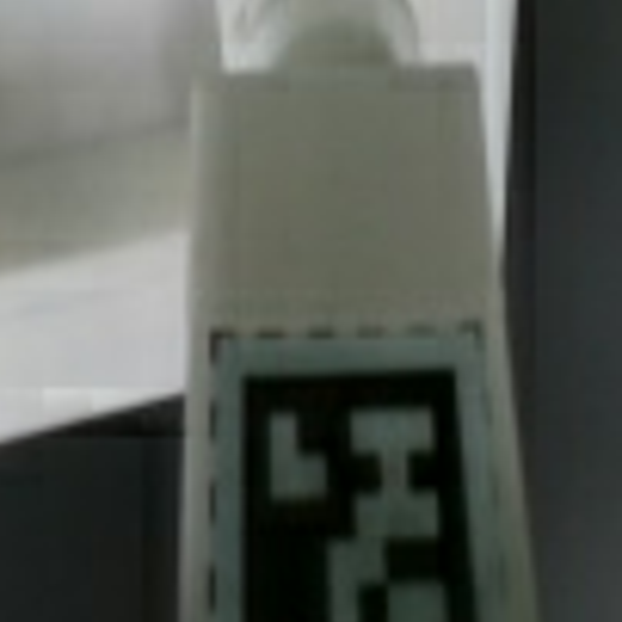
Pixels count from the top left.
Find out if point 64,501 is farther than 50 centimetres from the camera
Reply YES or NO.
NO
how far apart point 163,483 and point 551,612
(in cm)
Roughly 13.6 centimetres
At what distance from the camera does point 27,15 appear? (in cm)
Roughly 21.8 centimetres
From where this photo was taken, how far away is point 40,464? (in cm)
Roughly 26.9 centimetres
